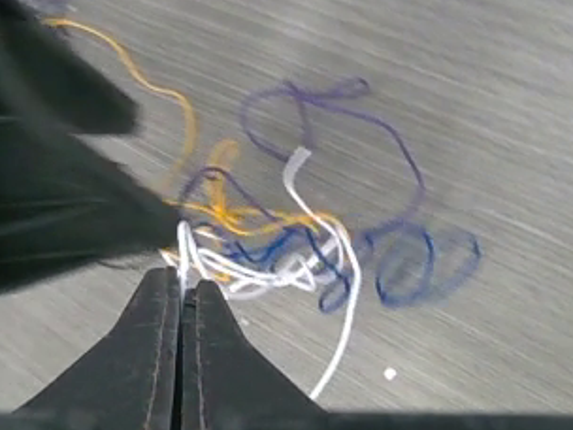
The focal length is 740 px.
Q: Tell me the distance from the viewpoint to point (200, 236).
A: Around 413 millimeters.
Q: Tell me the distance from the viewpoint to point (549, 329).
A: Around 346 millimeters.
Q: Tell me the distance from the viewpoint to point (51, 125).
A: Around 216 millimeters.
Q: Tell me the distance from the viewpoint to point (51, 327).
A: Around 439 millimeters.
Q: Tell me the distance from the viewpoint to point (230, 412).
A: Around 79 millimeters.
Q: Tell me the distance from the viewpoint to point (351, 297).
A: Around 379 millimeters.
